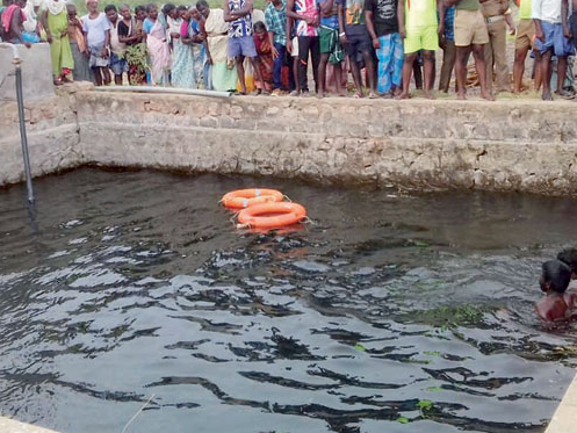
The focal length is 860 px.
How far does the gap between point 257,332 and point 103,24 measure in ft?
30.5

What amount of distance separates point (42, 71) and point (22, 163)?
1.59 m

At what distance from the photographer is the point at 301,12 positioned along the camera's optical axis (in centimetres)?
1235

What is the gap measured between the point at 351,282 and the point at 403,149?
3.82m

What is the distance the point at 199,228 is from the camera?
10.3 meters

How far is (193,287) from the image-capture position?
8.32 m

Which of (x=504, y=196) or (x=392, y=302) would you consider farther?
(x=504, y=196)

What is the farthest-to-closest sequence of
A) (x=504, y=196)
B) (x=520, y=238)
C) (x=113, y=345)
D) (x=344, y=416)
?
(x=504, y=196) > (x=520, y=238) > (x=113, y=345) > (x=344, y=416)

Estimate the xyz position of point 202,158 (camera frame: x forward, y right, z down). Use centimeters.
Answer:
(1316, -132, -89)

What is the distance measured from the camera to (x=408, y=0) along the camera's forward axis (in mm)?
11648

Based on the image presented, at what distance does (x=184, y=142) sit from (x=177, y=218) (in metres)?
2.75

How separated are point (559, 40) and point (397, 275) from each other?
192 inches

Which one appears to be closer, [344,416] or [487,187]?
[344,416]

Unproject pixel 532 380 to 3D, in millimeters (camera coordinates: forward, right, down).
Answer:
(5919, 1638, 1099)

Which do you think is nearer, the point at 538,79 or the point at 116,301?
the point at 116,301

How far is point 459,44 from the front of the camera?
11.5 meters

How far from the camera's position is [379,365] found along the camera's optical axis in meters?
6.35

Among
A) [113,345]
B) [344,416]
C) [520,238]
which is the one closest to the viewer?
[344,416]

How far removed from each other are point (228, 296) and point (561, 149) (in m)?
4.95

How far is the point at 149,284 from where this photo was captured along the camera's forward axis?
27.7ft

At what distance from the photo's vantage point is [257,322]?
737 cm

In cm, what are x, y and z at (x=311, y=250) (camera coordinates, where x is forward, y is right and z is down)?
(926, 25, 36)

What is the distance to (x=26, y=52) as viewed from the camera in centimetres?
1320
